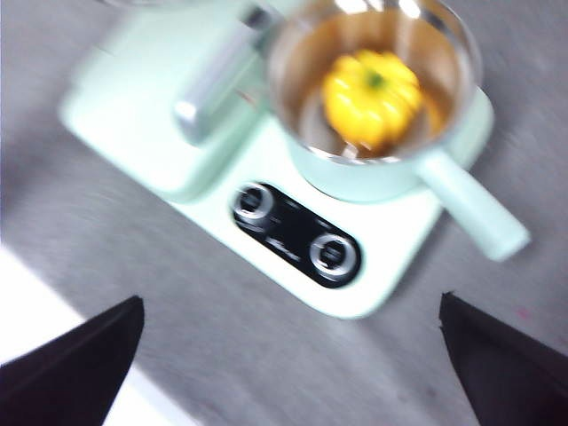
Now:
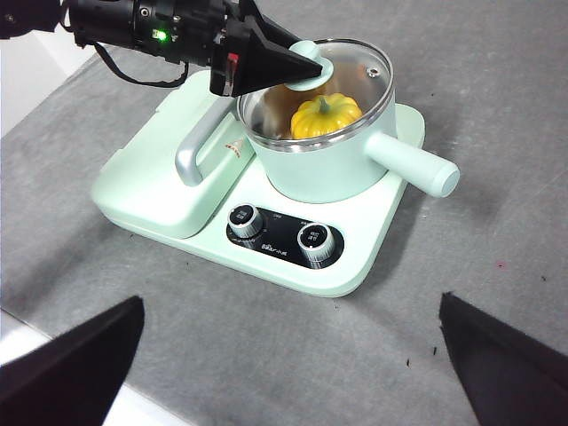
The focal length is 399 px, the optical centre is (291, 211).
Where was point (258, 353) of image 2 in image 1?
[248, 345]
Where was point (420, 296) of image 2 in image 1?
[429, 326]
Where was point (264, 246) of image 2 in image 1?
[272, 241]
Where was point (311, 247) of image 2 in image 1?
[329, 268]
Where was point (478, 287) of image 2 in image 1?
hidden
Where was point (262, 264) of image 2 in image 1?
[268, 264]
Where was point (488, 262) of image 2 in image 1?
[511, 305]
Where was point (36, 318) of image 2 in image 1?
[8, 240]
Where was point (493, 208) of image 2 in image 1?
[535, 241]
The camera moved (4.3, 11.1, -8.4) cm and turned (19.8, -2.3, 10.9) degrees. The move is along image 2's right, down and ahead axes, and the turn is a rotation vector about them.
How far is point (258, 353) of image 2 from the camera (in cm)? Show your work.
In image 1: (248, 345)
Lens distortion: small
Corrected for the turn = (248, 345) rotated by (-19.8, 2.3, -10.9) degrees = (303, 531)
Parallax in y = 531 - 353 = 178 px
Pixels from centre = 531 - 211 = 320 px
Depth = (focal length * move down - pixels from centre * move ahead) / parallax = (399 * 11.1 - 320 * (-8.4)) / 178 = (4428.9 - (-2688)) / 178 = 7116.9 / 178 = 40.0 cm
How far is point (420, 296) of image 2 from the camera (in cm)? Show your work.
In image 1: (429, 326)
Lens distortion: small
Corrected for the turn = (429, 326) rotated by (-19.8, 2.3, -10.9) degrees = (511, 464)
Parallax in y = 464 - 296 = 168 px
Pixels from centre = 464 - 211 = 253 px
Depth = (focal length * move down - pixels from centre * move ahead) / parallax = (399 * 11.1 - 253 * (-8.4)) / 168 = (4428.9 - (-2125.2)) / 168 = 6554.1 / 168 = 39.0 cm
